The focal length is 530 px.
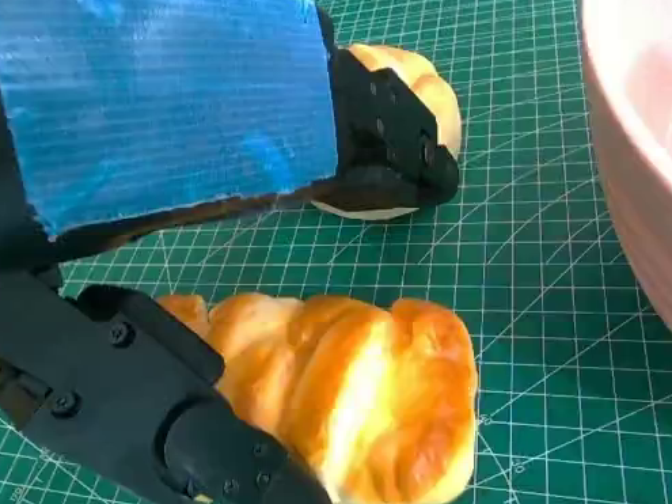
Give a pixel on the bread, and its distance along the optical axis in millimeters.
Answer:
(353, 394), 126 millimeters

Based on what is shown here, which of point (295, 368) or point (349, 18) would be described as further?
point (349, 18)

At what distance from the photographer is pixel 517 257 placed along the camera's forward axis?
187 millimetres

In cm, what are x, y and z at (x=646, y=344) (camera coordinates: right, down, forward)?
(9.3, 2.8, 15.7)

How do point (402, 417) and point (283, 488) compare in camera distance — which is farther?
point (402, 417)

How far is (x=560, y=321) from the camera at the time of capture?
16.9cm

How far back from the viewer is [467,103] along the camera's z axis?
0.802 ft

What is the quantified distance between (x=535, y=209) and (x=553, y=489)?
100 mm

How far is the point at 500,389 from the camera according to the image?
0.160 meters

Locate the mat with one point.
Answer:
[555,497]

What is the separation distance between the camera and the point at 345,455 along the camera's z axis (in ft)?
0.403

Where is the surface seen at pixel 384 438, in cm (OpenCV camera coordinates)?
(1.2, 4.5, 12.5)

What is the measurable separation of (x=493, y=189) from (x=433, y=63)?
0.304 ft

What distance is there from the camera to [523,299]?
6.96 inches

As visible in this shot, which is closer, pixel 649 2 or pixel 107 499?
pixel 649 2

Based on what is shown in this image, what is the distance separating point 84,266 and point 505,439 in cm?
19.8

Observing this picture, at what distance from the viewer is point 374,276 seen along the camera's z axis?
0.655ft

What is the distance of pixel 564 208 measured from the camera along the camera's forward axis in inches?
7.66

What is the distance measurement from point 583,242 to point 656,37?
6.8 centimetres
